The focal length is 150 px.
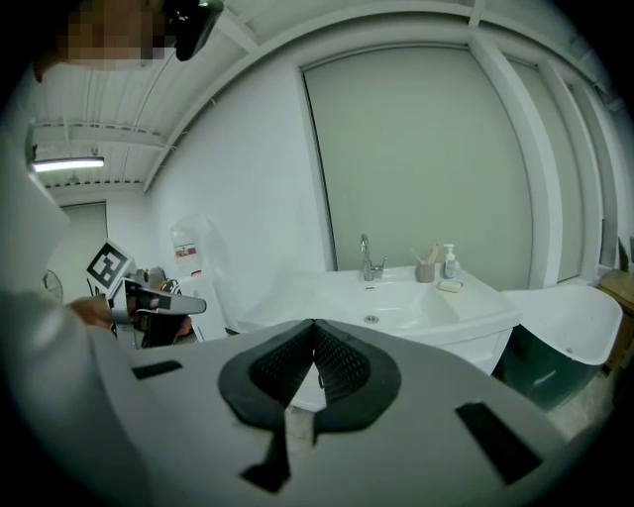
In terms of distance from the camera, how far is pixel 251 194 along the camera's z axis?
1.046 meters

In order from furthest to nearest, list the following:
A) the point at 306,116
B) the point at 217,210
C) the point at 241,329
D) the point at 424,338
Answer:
the point at 217,210 → the point at 306,116 → the point at 241,329 → the point at 424,338

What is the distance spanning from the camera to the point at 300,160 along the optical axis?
2.823ft

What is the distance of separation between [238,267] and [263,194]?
0.681 m

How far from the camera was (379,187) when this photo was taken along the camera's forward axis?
85.2cm

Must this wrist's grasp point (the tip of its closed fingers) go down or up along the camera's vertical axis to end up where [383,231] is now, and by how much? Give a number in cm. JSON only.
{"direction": "up", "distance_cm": 16.2}

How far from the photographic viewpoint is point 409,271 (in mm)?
734

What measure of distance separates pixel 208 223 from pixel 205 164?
2.042 feet

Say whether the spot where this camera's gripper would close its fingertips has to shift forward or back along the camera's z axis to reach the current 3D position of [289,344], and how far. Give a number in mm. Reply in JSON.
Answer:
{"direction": "back", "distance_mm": 31}

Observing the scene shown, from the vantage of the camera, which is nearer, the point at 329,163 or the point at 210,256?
the point at 329,163

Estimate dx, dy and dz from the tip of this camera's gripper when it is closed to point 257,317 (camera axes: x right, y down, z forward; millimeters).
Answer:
(-230, 223, 438)

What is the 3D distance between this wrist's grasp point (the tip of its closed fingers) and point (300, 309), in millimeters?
549

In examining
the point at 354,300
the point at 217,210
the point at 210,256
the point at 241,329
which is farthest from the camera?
the point at 210,256

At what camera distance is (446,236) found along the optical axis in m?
0.750

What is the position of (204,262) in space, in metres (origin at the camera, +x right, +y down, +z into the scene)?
(-1.129, 0.146, 1.305)

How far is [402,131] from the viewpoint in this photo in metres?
0.725

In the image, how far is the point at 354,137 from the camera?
2.772ft

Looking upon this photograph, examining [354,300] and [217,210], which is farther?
[217,210]

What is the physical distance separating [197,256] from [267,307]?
1.114m

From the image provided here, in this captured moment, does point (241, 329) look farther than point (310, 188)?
No

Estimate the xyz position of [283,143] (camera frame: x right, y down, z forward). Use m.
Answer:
(-0.220, -0.716, 0.880)

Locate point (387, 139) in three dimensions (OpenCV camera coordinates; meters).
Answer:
(0.453, -0.695, 0.771)

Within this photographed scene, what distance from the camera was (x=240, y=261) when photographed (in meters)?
1.213

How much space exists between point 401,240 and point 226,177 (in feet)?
4.791

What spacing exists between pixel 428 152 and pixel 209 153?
1.879 meters

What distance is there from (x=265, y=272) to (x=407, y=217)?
106.2 cm

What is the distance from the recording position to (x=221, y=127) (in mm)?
1077
